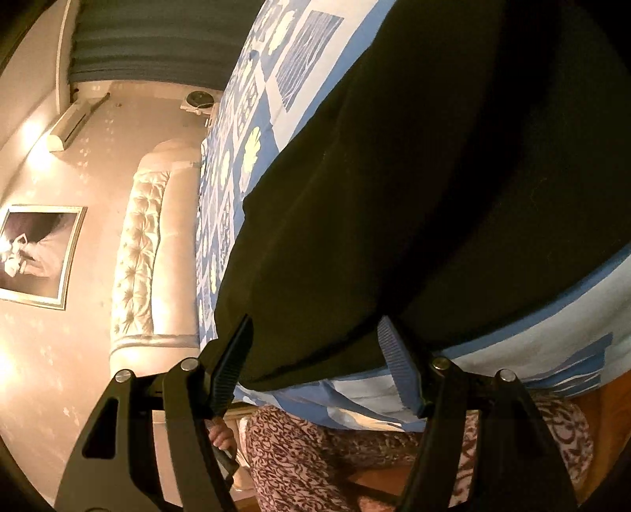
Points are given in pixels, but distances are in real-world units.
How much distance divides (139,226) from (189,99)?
177.7 centimetres

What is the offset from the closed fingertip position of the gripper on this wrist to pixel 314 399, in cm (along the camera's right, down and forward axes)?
(-0.2, 11.2, 8.7)

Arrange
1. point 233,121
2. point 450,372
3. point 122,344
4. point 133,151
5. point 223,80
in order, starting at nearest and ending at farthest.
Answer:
point 450,372 < point 233,121 < point 122,344 < point 133,151 < point 223,80

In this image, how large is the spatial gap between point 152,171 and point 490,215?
6.612 ft

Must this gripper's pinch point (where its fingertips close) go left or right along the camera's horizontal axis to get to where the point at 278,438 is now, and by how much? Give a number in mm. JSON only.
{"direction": "left", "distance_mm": 62}

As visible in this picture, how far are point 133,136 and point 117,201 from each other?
89.4 centimetres

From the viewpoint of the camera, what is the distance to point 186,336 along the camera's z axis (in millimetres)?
1056

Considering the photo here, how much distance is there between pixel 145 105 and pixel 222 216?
9.445ft

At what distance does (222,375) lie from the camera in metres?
0.075

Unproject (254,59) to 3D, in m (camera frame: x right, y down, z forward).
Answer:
(-0.198, -0.626, 0.574)

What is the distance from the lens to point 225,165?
0.687 meters

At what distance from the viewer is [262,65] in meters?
0.458

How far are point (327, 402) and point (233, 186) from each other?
49.1cm

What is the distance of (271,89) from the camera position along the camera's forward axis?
34.9 centimetres

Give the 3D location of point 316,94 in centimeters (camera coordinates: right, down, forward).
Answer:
(0.0, -16.5, 21.2)

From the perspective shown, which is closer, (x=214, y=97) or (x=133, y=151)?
(x=133, y=151)

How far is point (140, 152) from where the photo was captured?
1752mm

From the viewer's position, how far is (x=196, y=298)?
120.1 cm

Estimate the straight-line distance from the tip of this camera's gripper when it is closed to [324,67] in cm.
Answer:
24.3

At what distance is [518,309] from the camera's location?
65 millimetres

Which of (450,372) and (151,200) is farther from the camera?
(151,200)

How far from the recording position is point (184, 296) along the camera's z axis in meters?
1.161

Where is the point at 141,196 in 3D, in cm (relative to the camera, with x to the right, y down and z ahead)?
(-125.9, -41.6, 138.4)

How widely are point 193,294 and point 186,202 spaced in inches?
25.26

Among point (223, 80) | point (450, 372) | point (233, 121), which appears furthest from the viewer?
point (223, 80)

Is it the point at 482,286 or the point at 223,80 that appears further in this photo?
the point at 223,80

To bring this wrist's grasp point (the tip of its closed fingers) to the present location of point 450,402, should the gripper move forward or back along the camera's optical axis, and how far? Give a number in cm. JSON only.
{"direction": "back", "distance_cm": 7.7}
